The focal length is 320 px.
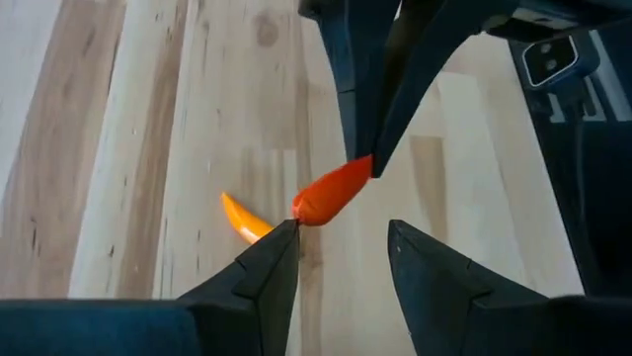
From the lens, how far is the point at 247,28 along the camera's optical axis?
26.5cm

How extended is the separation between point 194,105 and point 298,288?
148 millimetres

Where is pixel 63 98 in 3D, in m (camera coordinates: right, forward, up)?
(-0.171, 0.212, 0.055)

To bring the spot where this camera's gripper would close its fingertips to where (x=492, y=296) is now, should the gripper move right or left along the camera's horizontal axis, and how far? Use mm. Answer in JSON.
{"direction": "right", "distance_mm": 22}

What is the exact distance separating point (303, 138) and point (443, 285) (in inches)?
7.27

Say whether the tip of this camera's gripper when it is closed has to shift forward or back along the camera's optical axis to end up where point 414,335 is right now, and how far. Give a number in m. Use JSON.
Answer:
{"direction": "back", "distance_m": 0.025}

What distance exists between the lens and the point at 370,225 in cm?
22.8

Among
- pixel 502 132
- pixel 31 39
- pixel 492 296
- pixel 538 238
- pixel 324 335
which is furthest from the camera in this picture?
pixel 502 132

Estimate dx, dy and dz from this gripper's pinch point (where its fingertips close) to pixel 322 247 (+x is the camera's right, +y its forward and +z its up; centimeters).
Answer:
(-0.7, 10.6, -2.6)

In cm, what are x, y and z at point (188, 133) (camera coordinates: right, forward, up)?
(-9.1, 22.3, 3.3)

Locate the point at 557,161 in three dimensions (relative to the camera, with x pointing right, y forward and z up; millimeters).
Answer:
(214, 283, 17)

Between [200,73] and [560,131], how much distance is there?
31.4 cm

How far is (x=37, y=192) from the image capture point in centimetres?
19.0

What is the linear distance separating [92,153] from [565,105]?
1.243ft

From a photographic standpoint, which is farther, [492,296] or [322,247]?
[322,247]

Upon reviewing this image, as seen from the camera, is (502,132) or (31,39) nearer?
(31,39)

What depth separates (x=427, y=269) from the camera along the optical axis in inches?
2.98

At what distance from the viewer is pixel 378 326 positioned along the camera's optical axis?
0.206m

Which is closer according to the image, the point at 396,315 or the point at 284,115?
the point at 396,315

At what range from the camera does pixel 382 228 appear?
230 millimetres

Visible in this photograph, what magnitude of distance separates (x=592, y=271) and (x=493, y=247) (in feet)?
0.293

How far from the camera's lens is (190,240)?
0.199 meters

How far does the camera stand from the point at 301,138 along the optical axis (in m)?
0.240

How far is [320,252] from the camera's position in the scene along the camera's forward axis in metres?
0.214

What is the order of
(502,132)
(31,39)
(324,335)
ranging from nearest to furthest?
(324,335) → (31,39) → (502,132)

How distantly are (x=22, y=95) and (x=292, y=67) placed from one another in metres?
0.184

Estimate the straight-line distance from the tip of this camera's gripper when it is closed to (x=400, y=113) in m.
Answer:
0.054
